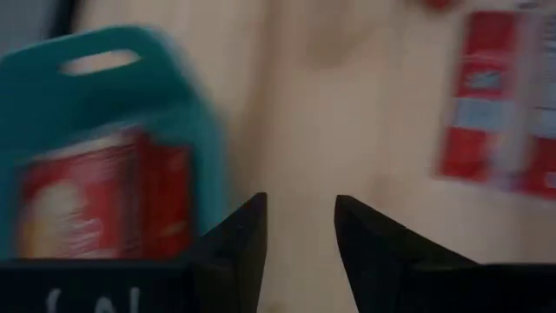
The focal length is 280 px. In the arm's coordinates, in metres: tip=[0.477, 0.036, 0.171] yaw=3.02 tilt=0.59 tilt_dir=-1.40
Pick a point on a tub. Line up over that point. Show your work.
Tub: at (52, 96)
Going straight down, the gripper lands at: (325, 215)
Gap right in the image ≈ -0.233 m
Gap up in the image ≈ 0.102 m
Image right, in the arm's axes = (cos(yaw), sin(yaw)) = (cos(3.02), sin(3.02)) = (-0.993, 0.121)
Image up, in the arm's axes = (-sin(yaw), cos(yaw)) = (-0.121, -0.993)
Move = gap right × image right + gap up × image up = -0.233 × (-0.993, 0.121) + 0.102 × (-0.121, -0.993) = (0.219, -0.129) m
Goal = tip + move = (0.477, 0.036) + (0.219, -0.129) = (0.696, -0.093) m
Distance to move = √(0.219² + (-0.129)²) = 0.254 m
Already lined up (within 0.02 m)? 0.254 ≥ 0.02, so no
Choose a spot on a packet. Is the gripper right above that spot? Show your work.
Packet: at (499, 104)
Going straight down, the gripper lands at: (325, 215)
Gap right in the image ≈ 0.167 m
Gap up in the image ≈ 0.101 m
Image right, in the arm's axes = (cos(yaw), sin(yaw)) = (cos(3.02), sin(3.02)) = (-0.993, 0.121)
Image up, in the arm's axes = (-sin(yaw), cos(yaw)) = (-0.121, -0.993)
Move = gap right × image right + gap up × image up = 0.167 × (-0.993, 0.121) + 0.101 × (-0.121, -0.993) = (-0.178, -0.080) m
Goal = tip + move = (0.477, 0.036) + (-0.178, -0.080) = (0.299, -0.044) m
Distance to move = √((-0.178)² + (-0.080)²) = 0.195 m
Lined up (within 0.02 m)? 0.195 ≥ 0.02, so no
